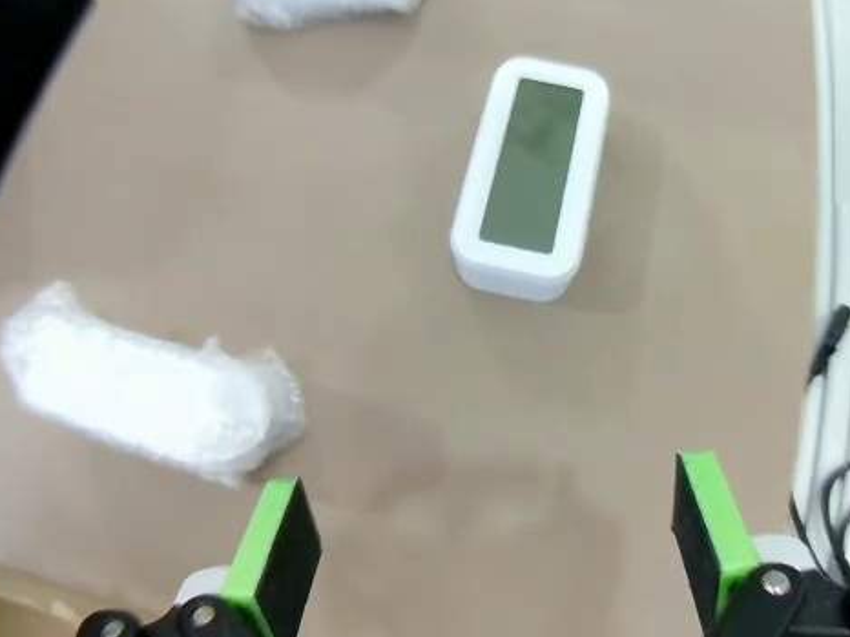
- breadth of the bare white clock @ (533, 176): 2.7 inches
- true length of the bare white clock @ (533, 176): 5.6 inches
